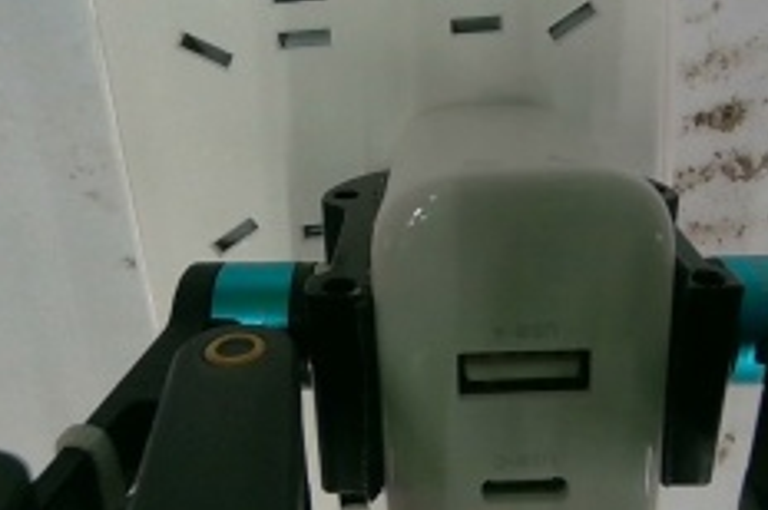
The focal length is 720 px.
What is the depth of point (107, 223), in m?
0.139
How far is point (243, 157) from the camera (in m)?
0.109
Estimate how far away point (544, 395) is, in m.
0.077
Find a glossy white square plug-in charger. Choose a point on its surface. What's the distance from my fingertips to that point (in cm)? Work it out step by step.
Where the fingertips would meet: at (479, 276), depth ≈ 11.2 cm
Glossy white square plug-in charger: at (524, 233), depth ≈ 7.2 cm
Ahead = object depth - fingertip depth = 7.2 - 11.2 = -4.0 cm
Right of the fingertips ≈ 0.1 cm
Down from the fingertips ≈ -0.7 cm
Straight-line distance = √(ahead² + right² + down²) = √((-4.0)² + 0.1² + (-0.7)²) = 4.1 cm
